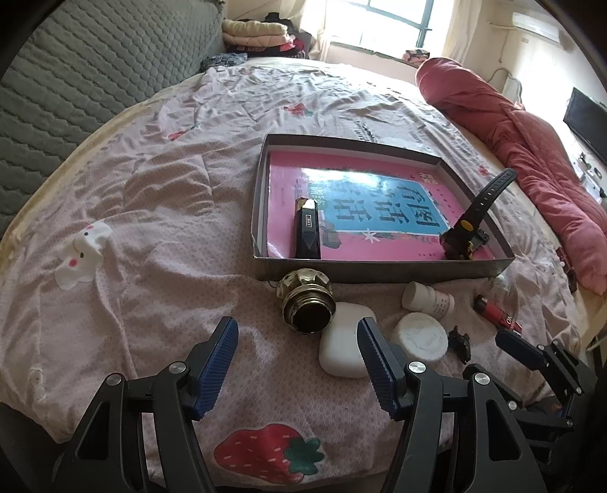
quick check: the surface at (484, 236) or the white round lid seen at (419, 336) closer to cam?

The nearer one is the white round lid seen at (419, 336).

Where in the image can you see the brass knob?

(307, 305)

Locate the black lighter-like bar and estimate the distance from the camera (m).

(308, 231), 0.194 meters

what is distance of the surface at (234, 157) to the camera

The camera is 0.297 meters from the surface at (234, 157).

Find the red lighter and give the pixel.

(497, 313)

